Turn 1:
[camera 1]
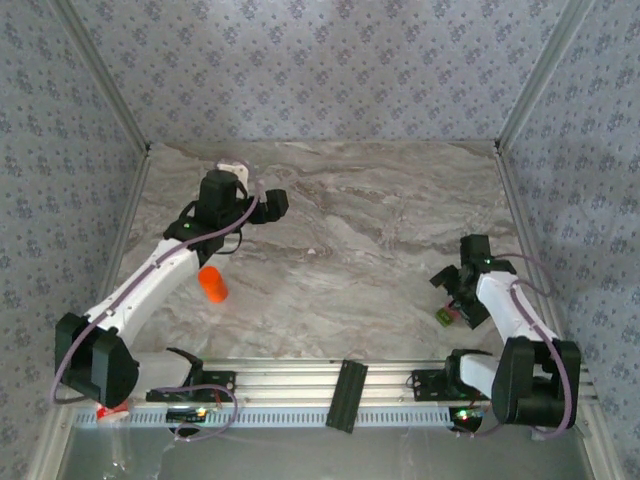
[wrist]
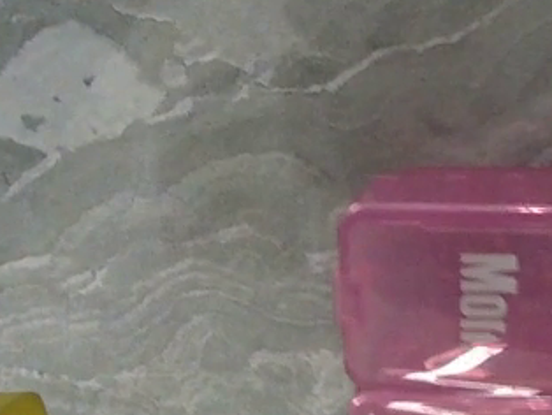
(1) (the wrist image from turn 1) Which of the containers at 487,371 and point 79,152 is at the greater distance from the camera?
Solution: point 79,152
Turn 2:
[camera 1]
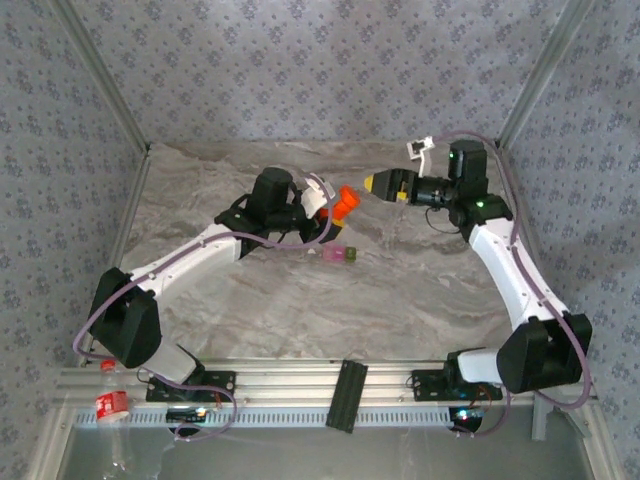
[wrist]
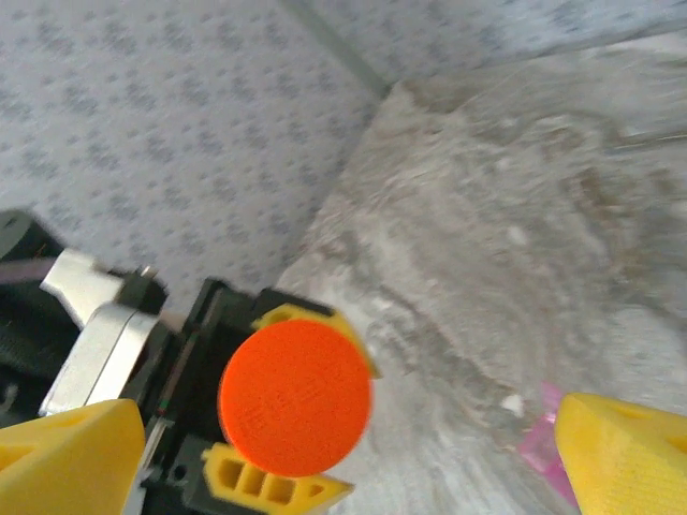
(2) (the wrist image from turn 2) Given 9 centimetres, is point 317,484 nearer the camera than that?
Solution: no
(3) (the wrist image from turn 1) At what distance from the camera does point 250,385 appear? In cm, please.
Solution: about 13.1 centimetres
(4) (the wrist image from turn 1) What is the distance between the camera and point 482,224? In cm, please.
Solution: about 8.4 centimetres
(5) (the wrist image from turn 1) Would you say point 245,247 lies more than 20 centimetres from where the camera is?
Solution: no
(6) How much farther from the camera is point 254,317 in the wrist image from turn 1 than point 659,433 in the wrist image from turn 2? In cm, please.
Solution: 5.5 centimetres
